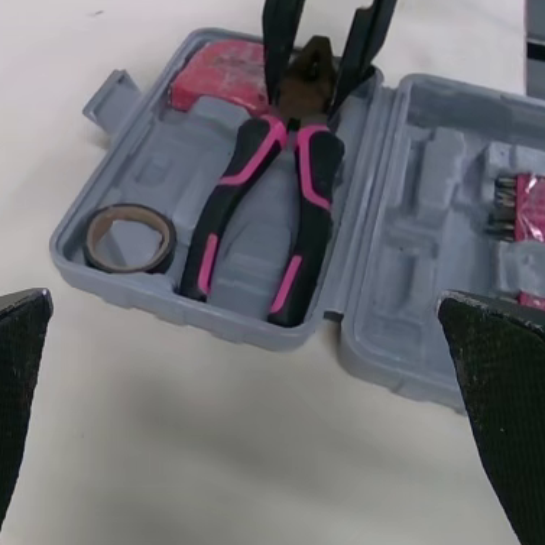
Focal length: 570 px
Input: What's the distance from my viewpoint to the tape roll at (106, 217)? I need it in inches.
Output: Estimated at 10.4in.
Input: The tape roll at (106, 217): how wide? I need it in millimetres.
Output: 40mm or so.
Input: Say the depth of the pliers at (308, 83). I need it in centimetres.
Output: Roughly 28.0cm from the viewpoint.
